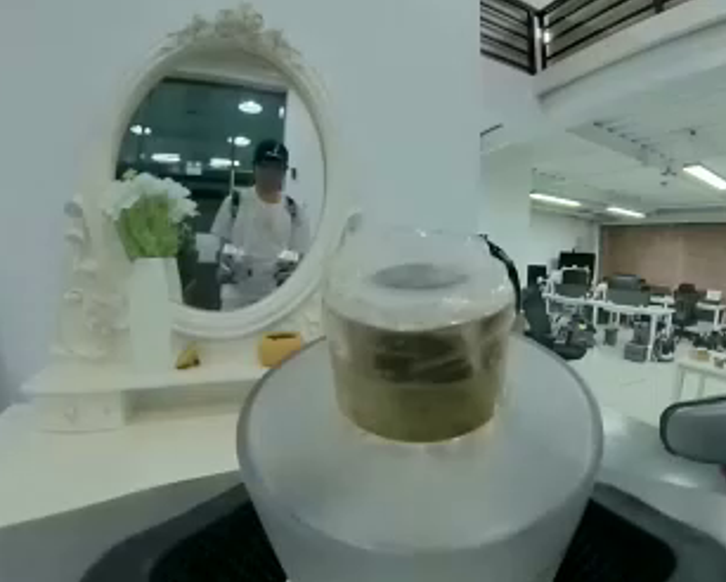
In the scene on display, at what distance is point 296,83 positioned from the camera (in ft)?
2.41

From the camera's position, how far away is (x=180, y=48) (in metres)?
0.62

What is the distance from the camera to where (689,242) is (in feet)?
13.89

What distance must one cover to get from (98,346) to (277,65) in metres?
0.69

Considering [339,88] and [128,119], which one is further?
[339,88]

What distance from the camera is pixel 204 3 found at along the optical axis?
0.63m

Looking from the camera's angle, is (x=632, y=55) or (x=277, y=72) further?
(x=632, y=55)

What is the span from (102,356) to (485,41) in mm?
3276

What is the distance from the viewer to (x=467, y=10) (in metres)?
0.90

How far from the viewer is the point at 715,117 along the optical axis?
214.6 cm

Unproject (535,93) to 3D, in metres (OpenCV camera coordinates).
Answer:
(1.512, -1.807, 2.733)

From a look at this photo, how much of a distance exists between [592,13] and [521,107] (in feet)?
3.59

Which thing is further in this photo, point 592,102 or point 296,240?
point 592,102

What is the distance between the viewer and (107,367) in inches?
24.70

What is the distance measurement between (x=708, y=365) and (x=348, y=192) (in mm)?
2465

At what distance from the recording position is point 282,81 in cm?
73.9

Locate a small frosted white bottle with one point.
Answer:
(419, 505)

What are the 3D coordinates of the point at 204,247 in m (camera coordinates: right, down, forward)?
(-0.344, -0.094, 0.754)
